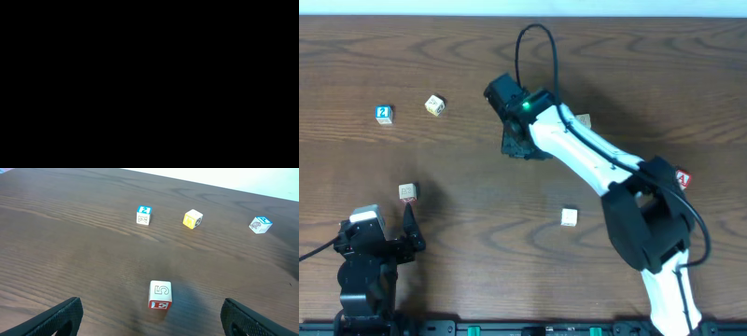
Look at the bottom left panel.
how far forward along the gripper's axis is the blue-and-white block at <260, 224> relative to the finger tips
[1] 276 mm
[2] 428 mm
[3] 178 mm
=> 1
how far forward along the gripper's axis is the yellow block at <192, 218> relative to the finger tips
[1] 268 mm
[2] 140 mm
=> 1
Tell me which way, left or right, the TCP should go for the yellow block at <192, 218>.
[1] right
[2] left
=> 1
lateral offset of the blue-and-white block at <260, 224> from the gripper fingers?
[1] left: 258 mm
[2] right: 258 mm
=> 2
